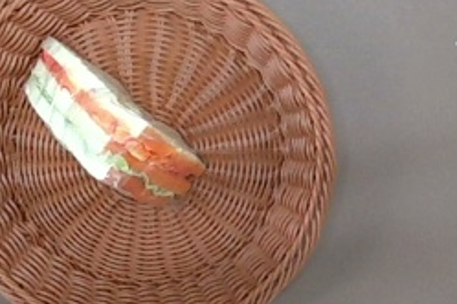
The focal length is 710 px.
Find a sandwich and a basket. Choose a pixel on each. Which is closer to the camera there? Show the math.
Sandwich: at (111, 121), depth ≈ 45.8 cm
Basket: at (8, 238), depth ≈ 55.7 cm
Comparison: 45.8 < 55.7
Answer: sandwich
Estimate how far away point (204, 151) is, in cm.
55.9
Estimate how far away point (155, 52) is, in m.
0.539
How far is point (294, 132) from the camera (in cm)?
53.6
